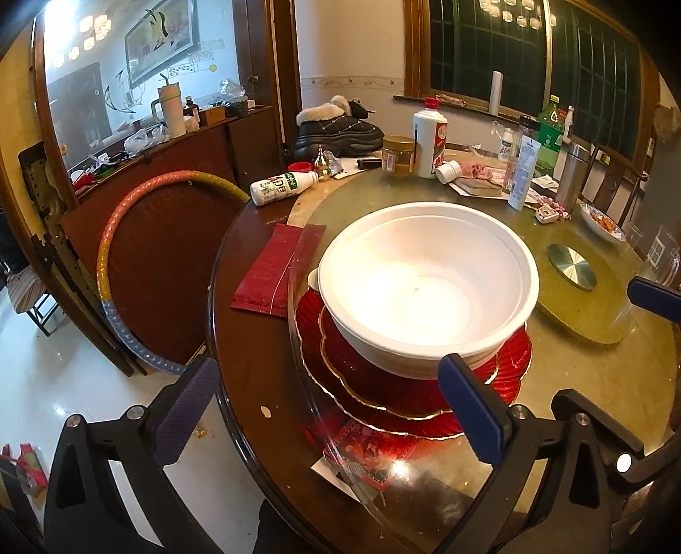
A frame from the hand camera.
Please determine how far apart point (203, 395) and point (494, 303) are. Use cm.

About 18.8 cm.

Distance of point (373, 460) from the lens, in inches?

Estimated at 6.4 in.

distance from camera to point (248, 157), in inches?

Estimated at 50.9 in.

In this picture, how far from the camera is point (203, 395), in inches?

That's 3.5 in.

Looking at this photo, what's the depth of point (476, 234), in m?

About 0.190 m from the camera.

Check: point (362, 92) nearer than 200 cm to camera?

Yes.

